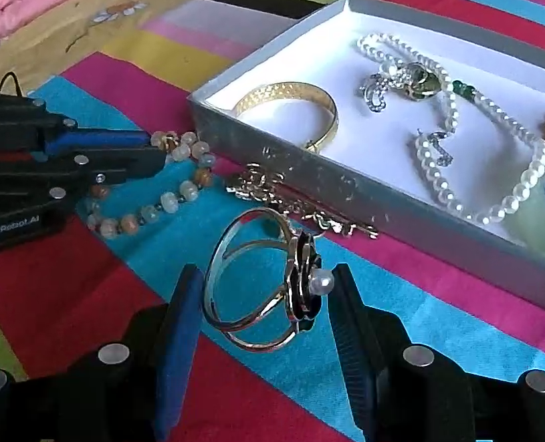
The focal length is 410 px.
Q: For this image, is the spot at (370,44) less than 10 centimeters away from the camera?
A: no
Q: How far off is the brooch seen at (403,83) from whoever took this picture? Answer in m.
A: 0.229
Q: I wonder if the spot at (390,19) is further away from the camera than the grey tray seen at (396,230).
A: yes
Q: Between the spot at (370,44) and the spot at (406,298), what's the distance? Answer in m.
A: 0.201
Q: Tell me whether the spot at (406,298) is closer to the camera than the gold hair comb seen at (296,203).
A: yes
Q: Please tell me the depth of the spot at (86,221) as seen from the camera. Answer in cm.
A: 19.8
